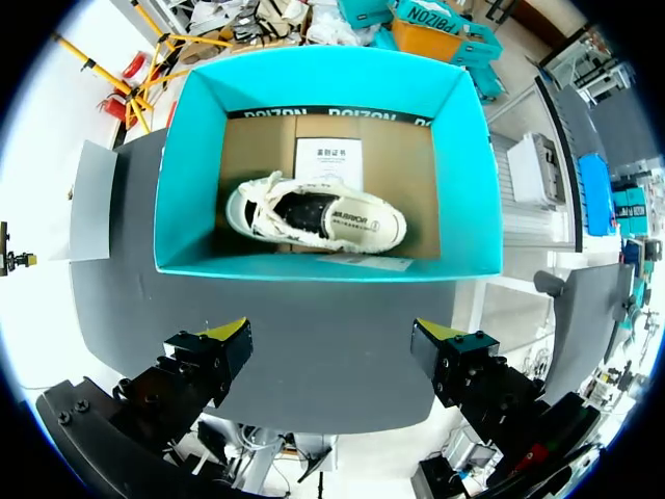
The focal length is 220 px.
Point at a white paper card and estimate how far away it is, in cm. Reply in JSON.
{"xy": [322, 158], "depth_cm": 34.4}
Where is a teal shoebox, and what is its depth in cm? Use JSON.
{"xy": [426, 93], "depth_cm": 25.8}
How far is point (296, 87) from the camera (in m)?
0.269
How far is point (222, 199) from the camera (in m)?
0.341
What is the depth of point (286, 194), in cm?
28.0
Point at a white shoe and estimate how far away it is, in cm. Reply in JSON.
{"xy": [322, 213], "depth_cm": 26.0}
